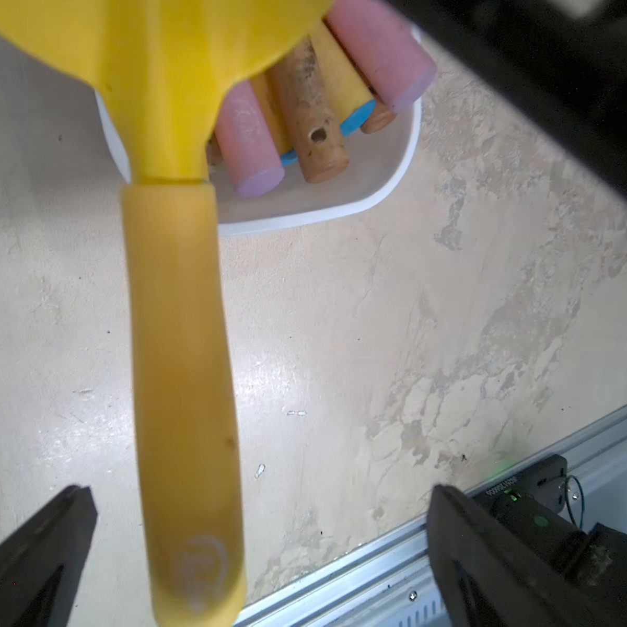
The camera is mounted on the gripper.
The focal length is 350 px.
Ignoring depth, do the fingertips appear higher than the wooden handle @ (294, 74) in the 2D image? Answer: No
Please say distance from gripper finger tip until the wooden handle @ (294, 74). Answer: Approximately 15.2 cm
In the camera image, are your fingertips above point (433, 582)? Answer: Yes
